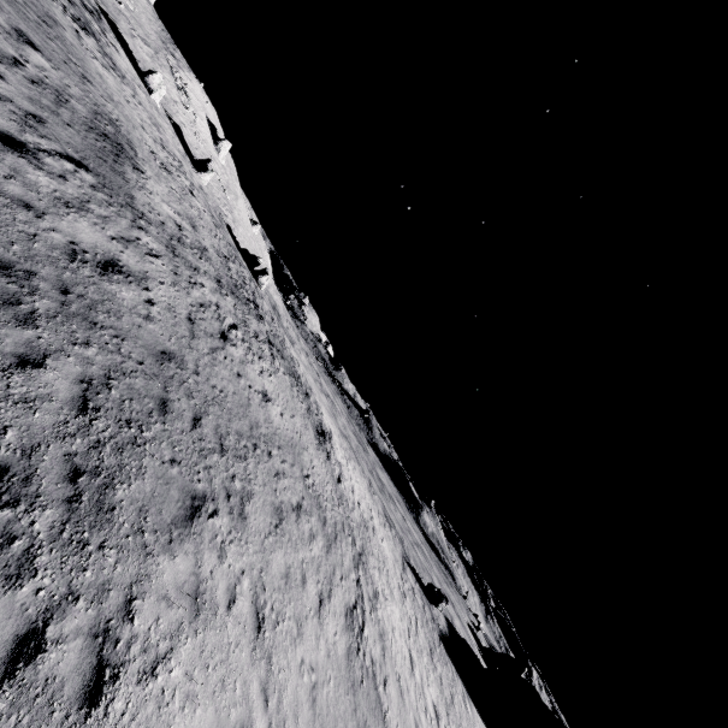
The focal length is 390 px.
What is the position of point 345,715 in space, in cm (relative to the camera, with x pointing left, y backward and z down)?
(52, -1070, 963)

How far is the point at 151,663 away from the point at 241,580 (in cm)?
297

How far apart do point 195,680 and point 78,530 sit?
312cm

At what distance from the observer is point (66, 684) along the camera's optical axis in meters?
4.59

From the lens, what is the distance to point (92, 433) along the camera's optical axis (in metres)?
6.71

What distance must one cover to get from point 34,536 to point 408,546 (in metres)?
42.8

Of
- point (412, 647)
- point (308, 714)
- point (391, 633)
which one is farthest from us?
point (412, 647)

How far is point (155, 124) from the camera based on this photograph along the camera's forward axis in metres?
28.4

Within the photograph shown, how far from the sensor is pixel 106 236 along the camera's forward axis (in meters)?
10.4

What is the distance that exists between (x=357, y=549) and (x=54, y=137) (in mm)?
19375

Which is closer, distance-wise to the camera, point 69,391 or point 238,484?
point 69,391

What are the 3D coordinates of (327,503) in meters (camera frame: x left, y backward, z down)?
(1.66, -17.35, 6.24)

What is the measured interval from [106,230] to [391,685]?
61.0 feet

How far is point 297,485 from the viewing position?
14.8 metres

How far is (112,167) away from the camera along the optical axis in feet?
42.8

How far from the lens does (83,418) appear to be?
672 centimetres

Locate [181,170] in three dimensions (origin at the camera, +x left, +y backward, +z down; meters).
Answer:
(13.23, -27.51, -13.94)

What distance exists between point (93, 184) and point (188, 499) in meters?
9.49

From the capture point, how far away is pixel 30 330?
6.64m

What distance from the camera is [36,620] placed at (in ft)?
15.2

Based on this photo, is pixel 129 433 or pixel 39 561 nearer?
pixel 39 561

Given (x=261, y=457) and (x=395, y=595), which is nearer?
(x=261, y=457)

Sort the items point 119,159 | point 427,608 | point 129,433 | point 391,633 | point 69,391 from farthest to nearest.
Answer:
point 427,608 > point 391,633 > point 119,159 > point 129,433 > point 69,391
